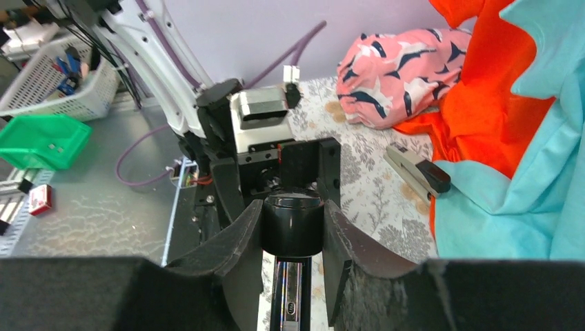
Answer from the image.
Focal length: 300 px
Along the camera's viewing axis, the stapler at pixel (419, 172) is 519 millimetres out.
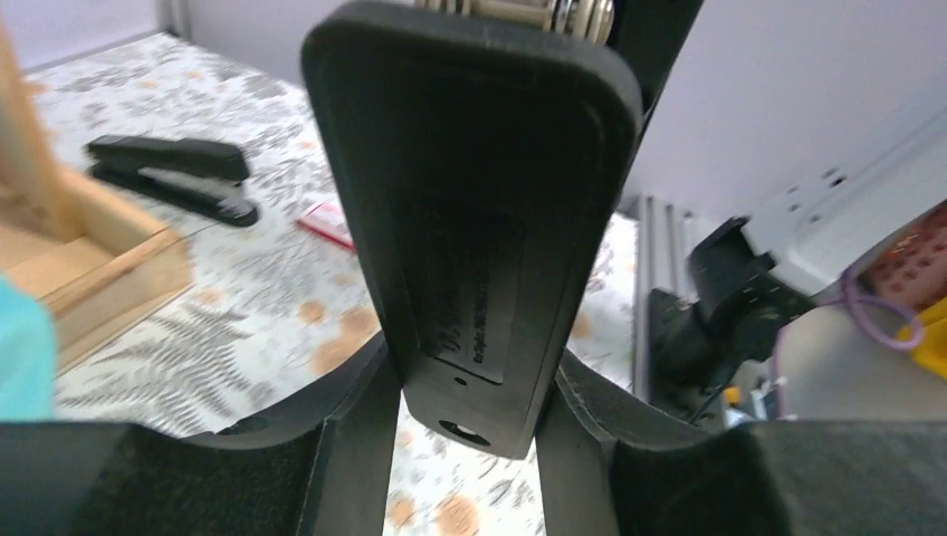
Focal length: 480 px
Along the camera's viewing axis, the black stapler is 418 millimetres out.
